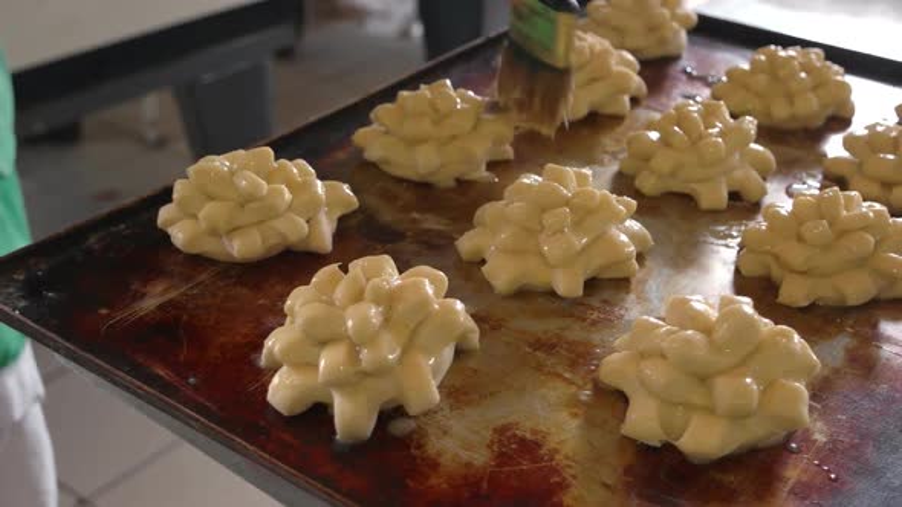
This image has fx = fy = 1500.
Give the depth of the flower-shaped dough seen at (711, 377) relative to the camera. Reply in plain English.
The z-distance from the camera to the flower-shaped dough seen at (711, 377) is 75.8 cm.
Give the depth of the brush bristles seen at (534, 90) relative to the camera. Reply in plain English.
The z-distance from the camera to the brush bristles seen at (534, 90) is 92.7 cm.
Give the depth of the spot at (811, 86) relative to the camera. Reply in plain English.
The z-distance from the camera to the spot at (811, 86) is 102.7 cm.
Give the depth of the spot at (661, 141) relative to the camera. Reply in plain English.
The z-distance from the camera to the spot at (661, 141) is 96.1 cm.
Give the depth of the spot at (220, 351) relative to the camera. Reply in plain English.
The z-distance from the camera to the spot at (220, 351) is 80.7 cm.
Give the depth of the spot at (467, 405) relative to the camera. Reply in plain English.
The z-distance from the camera to the spot at (467, 405) is 77.8 cm.
